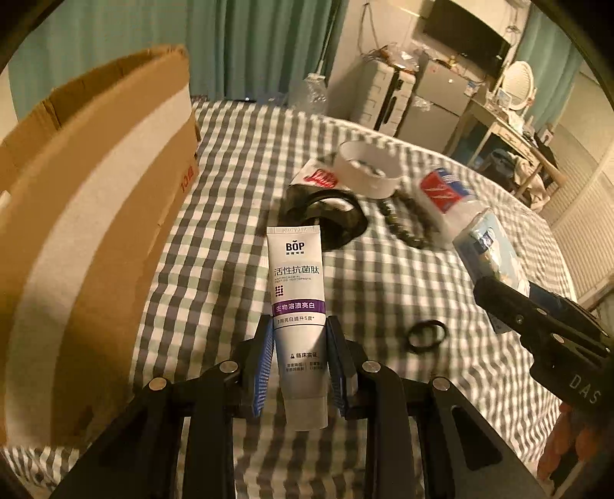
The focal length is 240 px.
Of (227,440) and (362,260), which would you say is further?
(362,260)

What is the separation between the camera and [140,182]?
0.114 metres

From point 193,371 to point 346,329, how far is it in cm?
11.8

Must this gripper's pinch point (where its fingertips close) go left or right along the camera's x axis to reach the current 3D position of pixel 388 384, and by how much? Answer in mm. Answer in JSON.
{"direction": "right", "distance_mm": 31}

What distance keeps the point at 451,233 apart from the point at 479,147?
1693mm

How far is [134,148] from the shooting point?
0.099 metres

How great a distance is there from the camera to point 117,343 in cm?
10.9

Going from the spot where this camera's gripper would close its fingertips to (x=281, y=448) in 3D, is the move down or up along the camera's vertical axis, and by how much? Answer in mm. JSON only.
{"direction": "down", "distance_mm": 90}

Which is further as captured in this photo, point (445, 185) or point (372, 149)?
point (372, 149)

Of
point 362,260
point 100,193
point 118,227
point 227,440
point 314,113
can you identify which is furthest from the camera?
point 314,113

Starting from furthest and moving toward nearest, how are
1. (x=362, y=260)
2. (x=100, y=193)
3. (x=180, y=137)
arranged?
(x=362, y=260) → (x=180, y=137) → (x=100, y=193)

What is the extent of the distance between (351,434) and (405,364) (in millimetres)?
70

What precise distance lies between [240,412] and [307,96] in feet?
4.603

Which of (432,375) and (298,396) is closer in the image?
(298,396)

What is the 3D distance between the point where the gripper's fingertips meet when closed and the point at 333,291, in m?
0.069

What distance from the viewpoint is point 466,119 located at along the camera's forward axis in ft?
4.022

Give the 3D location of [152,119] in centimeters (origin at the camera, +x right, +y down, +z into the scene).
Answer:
(-9.0, -8.9, 10.7)

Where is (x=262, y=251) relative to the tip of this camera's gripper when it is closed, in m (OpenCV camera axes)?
(-0.030, -0.044, 0.069)

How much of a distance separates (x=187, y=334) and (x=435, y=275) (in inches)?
9.08

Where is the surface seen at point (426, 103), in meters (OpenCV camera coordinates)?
(0.799, -0.988, 1.061)

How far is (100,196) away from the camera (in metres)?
0.081

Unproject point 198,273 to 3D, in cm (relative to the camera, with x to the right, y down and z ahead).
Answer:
(-8.1, 0.8, 18.2)

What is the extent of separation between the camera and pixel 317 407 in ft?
0.307

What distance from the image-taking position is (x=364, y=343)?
170 mm

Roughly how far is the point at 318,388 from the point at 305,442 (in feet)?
0.235

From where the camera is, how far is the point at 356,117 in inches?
53.45

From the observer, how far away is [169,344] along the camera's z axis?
5.82 inches
